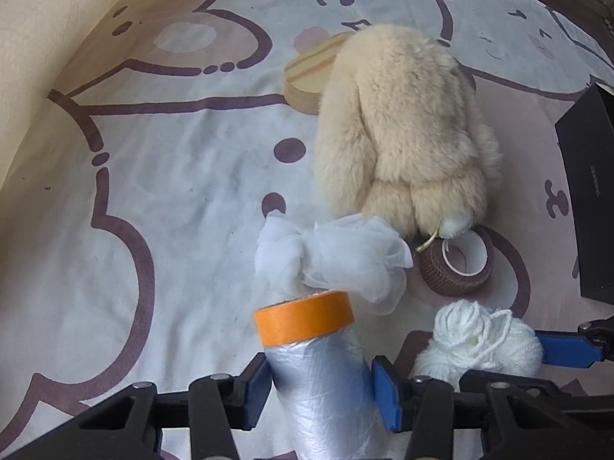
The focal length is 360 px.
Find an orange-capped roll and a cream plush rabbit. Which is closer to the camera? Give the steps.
Orange-capped roll: pixel (321, 314), depth ≈ 13.9 cm
Cream plush rabbit: pixel (406, 148), depth ≈ 17.1 cm
Depths: 13.9 < 17.1
Closer to the camera: orange-capped roll
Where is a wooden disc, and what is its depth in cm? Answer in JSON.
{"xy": [305, 75], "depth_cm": 22.3}
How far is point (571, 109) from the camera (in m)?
0.243
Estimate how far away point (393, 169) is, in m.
0.177
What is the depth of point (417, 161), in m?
0.169
